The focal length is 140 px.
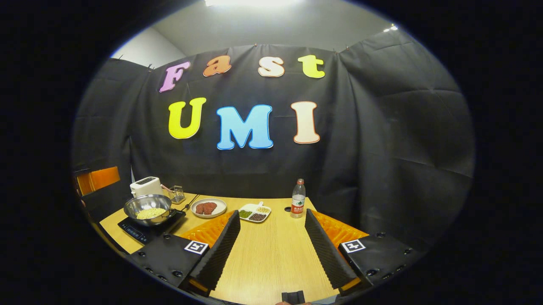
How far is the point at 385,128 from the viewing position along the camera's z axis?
546mm

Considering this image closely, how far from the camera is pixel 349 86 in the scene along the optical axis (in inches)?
29.33

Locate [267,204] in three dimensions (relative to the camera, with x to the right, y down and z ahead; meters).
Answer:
(-0.031, 0.322, 0.753)

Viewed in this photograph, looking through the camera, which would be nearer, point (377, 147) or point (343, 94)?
point (377, 147)

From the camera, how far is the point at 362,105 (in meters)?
0.684

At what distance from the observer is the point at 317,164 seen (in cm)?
86.3

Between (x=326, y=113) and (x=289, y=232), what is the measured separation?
81.4 centimetres

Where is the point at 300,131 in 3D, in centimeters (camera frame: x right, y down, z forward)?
(17.5, -17.5, 82.9)

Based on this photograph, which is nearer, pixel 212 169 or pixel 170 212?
pixel 170 212

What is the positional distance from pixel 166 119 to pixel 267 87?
2.588 ft

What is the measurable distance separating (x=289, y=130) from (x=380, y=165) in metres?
0.600

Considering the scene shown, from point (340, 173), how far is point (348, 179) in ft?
0.274

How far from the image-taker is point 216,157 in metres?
0.825

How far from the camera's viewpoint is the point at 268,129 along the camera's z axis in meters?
0.824

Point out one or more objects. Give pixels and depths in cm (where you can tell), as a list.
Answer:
- steel pot (148,207)
- white toaster (145,185)
- water bottle (298,198)
- black induction cooktop (138,231)
- table (271,258): 33.4 cm
- small glass holder (175,194)

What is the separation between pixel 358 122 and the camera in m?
0.738

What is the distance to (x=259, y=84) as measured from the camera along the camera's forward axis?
785 millimetres
